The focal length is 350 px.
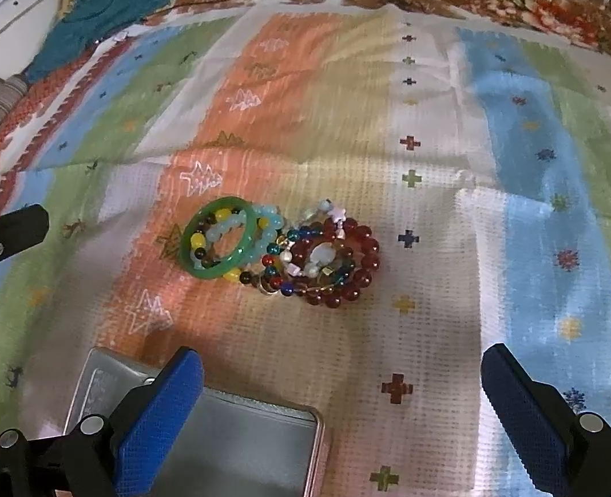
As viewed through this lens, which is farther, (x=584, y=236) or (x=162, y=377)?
(x=584, y=236)

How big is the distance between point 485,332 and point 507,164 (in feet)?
0.584

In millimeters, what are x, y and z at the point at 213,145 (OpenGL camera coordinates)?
(-99, 108, -353)

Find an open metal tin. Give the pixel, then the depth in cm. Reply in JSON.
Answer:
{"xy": [246, 477], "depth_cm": 18.7}

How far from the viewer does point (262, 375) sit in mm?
228

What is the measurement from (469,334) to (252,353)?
0.495ft

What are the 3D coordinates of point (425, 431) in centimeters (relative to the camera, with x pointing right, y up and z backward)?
(7.0, -11.1, -18.4)

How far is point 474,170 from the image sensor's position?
28.6 centimetres

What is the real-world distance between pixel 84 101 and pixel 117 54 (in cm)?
15.6

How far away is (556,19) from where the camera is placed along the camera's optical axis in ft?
1.577

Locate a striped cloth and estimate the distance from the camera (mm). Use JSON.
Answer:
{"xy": [548, 156], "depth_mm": 285}

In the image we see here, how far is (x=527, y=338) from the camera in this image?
0.696 ft

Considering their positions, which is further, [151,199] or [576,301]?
[151,199]

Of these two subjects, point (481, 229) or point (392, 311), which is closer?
point (392, 311)

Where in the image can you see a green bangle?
[217,248]

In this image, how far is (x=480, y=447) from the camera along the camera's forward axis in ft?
0.549

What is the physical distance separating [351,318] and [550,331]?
15.3 cm

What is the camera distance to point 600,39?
447 mm

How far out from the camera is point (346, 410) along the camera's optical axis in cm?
20.7

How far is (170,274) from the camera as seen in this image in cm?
27.7
